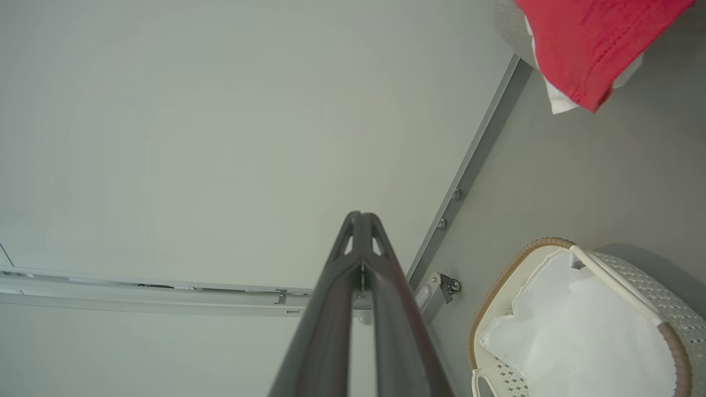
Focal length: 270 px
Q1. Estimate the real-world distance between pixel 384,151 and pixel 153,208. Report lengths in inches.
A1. 22.8

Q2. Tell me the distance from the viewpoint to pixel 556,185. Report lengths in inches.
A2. 20.8

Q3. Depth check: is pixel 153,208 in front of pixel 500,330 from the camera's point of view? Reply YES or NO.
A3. NO

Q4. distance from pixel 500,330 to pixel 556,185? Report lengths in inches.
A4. 11.8

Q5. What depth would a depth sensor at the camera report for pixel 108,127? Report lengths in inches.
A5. 20.8

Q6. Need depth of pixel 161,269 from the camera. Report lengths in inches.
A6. 29.4

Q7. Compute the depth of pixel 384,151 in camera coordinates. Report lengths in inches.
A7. 26.4

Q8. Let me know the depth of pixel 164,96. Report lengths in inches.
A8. 20.4

